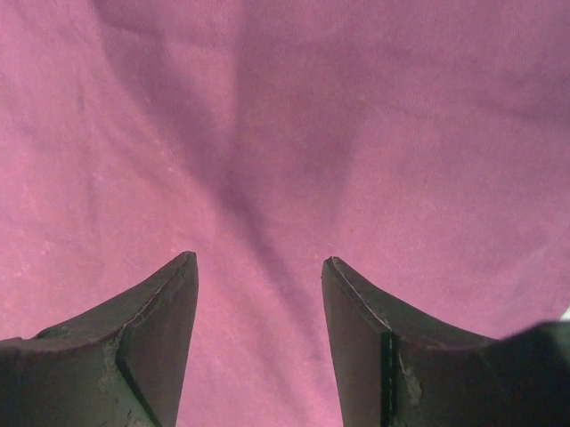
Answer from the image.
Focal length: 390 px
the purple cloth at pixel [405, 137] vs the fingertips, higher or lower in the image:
higher
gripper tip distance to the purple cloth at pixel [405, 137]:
92 millimeters
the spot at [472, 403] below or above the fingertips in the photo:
below
